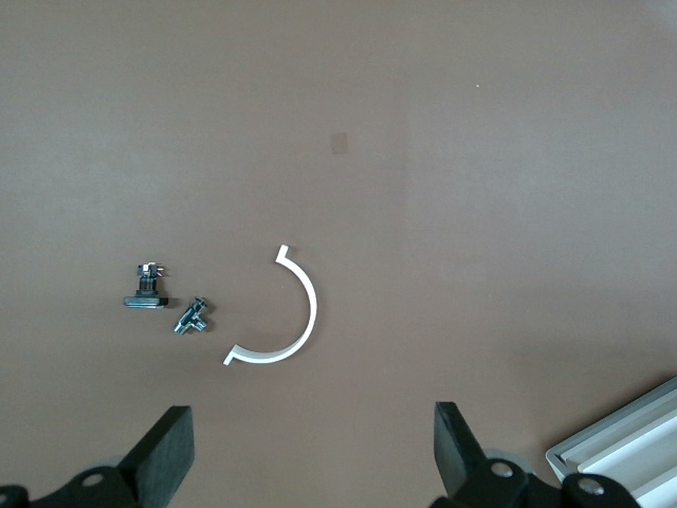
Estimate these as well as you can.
From this vantage point, how far off is pixel (x=186, y=157)? Reply in plain English.
0.589m from the camera.
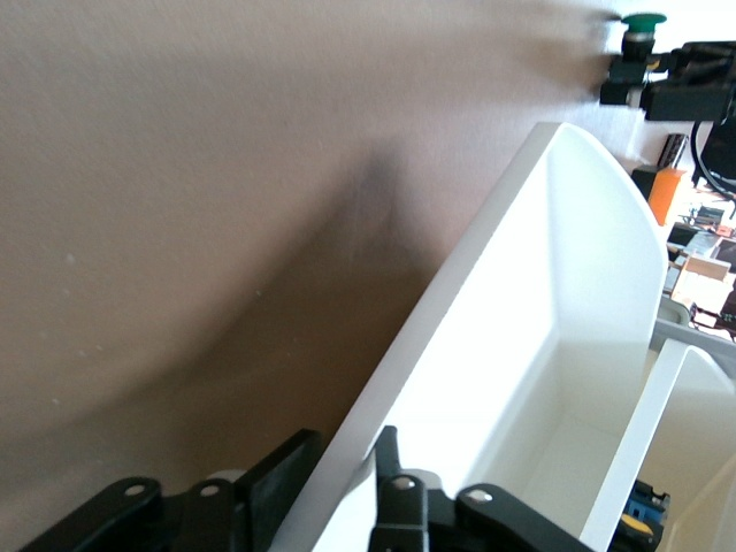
From this vantage point, how far off is pixel (x=613, y=385)? Reply in plain English.
0.323m from the camera.
